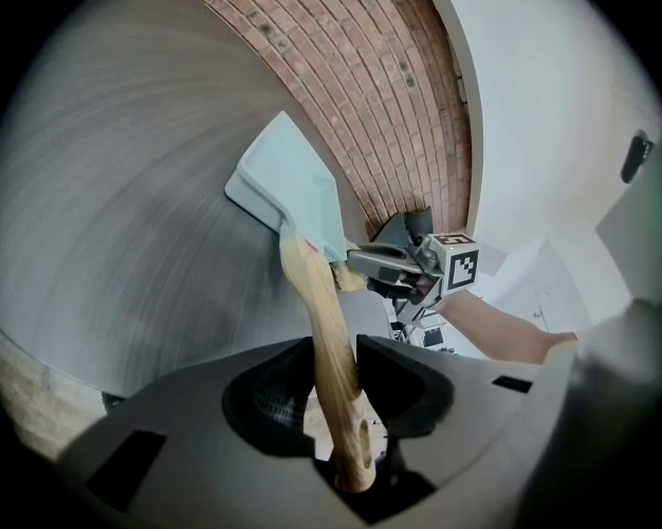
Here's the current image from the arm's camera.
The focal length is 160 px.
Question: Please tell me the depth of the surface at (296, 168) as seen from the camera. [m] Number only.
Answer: 0.217

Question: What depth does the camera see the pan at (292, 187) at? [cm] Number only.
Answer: 18.9

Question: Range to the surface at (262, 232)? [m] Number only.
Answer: 0.138

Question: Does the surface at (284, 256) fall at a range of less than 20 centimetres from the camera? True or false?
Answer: true

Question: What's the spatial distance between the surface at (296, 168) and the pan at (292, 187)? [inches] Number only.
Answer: 2.1

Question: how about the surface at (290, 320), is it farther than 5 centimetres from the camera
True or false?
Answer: true

